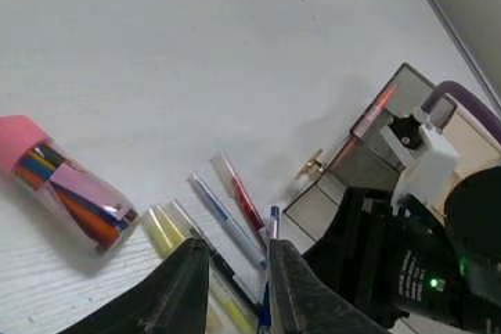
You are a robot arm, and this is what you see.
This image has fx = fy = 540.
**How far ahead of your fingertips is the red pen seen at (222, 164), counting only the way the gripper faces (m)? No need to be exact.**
0.26 metres

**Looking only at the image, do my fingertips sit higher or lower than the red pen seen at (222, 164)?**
lower

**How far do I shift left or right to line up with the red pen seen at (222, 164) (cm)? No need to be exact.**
left: 3 centimetres

